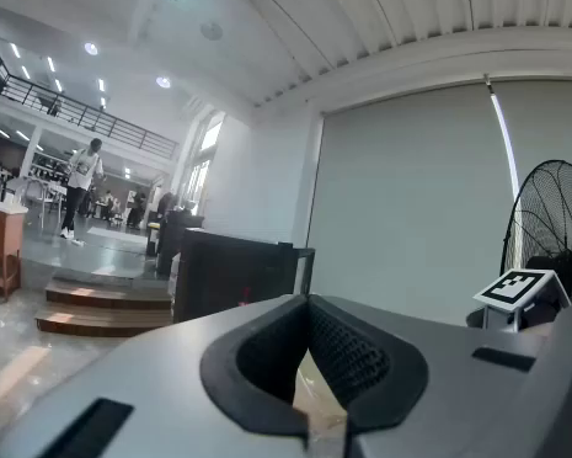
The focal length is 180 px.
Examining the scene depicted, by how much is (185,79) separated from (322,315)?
10.571 ft

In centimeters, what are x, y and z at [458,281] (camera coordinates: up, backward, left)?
(-46.1, -110.9, -134.2)

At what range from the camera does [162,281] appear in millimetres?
2314

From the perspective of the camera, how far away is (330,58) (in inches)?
66.45

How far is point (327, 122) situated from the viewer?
223.8 cm

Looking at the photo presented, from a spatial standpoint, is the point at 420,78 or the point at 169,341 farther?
the point at 420,78

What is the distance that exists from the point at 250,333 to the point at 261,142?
3.090 meters

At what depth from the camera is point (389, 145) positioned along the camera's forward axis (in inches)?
63.90

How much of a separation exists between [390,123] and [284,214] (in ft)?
5.227

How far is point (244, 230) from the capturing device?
2.652 metres

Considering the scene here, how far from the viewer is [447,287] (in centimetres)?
116.3

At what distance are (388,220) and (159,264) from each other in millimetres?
3069

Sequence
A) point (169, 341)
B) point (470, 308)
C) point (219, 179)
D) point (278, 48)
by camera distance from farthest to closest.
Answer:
point (219, 179)
point (278, 48)
point (470, 308)
point (169, 341)

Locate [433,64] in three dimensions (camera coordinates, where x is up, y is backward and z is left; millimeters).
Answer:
(1684, -1118, -1499)

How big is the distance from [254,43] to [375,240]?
266.7 centimetres

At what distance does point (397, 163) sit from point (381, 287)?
1.208m

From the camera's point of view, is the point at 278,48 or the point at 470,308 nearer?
the point at 470,308

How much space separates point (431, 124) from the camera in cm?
133.3

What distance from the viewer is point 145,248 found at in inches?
131.69

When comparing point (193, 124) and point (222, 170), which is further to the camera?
point (193, 124)

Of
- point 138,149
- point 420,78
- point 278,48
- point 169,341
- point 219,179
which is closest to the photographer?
point 169,341

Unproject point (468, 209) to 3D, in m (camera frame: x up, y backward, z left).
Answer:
(0.116, -1.101, -1.475)

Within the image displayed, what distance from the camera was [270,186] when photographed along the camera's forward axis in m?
2.428
